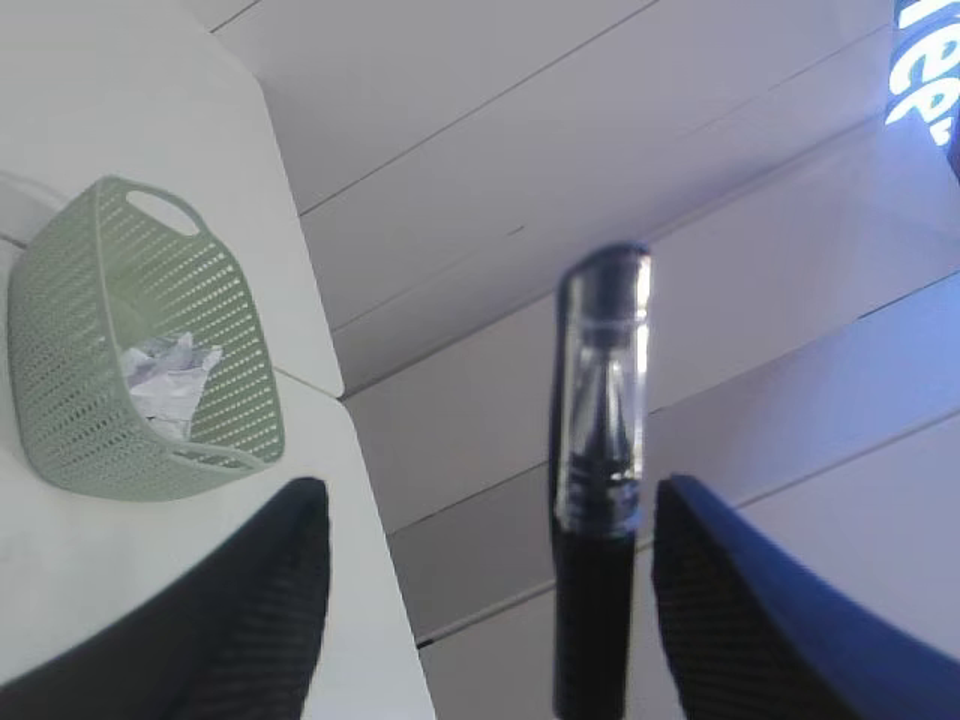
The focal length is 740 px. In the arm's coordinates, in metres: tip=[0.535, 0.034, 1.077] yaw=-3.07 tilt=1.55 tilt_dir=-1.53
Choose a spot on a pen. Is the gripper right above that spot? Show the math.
Pen: at (600, 452)
Spot straight below the gripper: left of the picture
Error right in the picture: about -0.020 m, ignoring height (the point only appears right of the landing spot because of the viewpoint)
Error up in the picture: about -0.023 m
Picture right, in the arm's axes = (cos(yaw), sin(yaw)) = (cos(-3.07), sin(-3.07)) = (-0.997, -0.072)
Picture up, in the arm's axes = (-sin(yaw), cos(yaw)) = (0.072, -0.997)
Move = error right * picture right + error up * picture up = -0.020 * (-0.997, -0.072) + (-0.023) * (0.072, -0.997) = (0.018, 0.024) m
New position = tip + move = (0.535, 0.034) + (0.018, 0.024) = (0.553, 0.058) m
Length of the move = sqrt(0.018^2 + 0.024^2) = 0.030 m
Lined up (within 0.02 m)? 0.030 >= 0.02, so no
